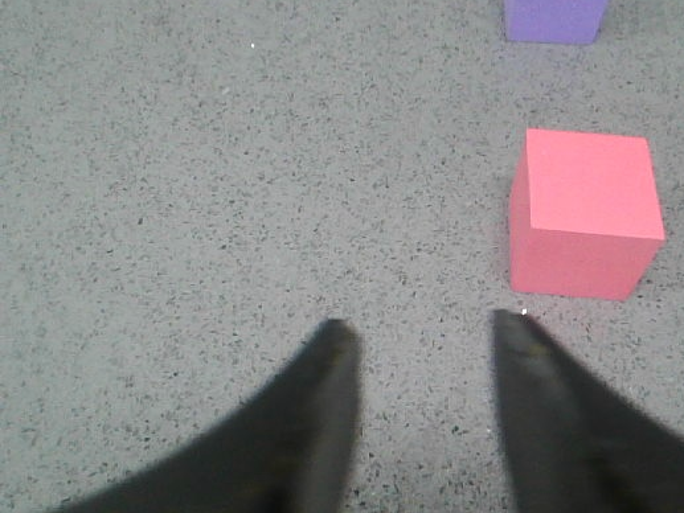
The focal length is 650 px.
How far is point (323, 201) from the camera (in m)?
0.364
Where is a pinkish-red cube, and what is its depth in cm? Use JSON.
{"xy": [586, 226], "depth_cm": 28.9}
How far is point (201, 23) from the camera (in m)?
0.446
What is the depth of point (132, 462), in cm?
28.0
